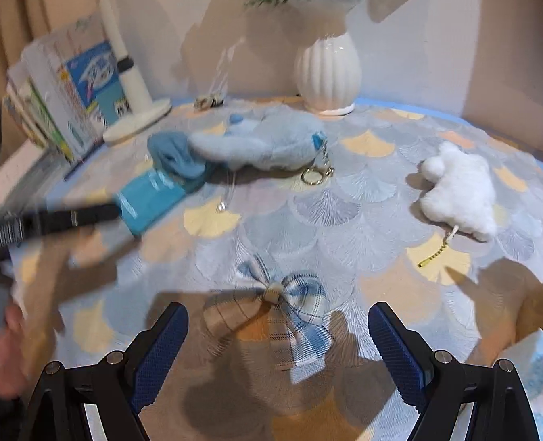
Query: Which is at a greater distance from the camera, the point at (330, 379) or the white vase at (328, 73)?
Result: the white vase at (328, 73)
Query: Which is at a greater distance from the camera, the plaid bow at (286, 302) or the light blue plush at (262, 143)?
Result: the light blue plush
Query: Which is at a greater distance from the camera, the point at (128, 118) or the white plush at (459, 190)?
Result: the point at (128, 118)
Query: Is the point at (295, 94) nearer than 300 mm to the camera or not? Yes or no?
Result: no
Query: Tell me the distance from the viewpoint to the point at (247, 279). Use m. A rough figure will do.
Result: 0.17 m
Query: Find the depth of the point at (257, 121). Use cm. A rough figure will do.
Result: 24 cm
